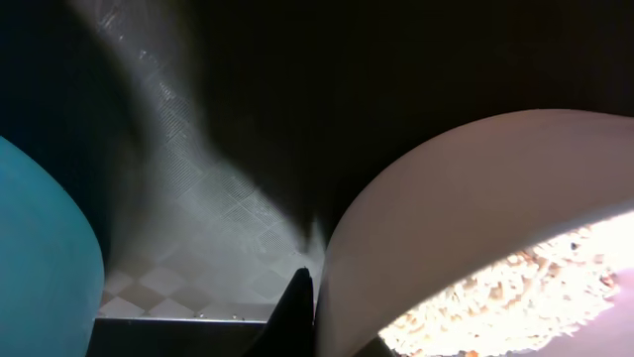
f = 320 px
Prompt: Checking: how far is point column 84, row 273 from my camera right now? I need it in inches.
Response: approximately 3.2 inches

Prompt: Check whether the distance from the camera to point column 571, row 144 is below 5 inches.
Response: yes

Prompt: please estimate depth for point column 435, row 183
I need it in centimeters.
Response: approximately 6.8 centimeters

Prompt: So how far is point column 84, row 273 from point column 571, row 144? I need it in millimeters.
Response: approximately 113 millimeters

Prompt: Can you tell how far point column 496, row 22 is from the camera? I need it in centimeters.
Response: approximately 6.9 centimeters

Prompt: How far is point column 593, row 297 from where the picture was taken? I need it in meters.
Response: approximately 0.105 meters

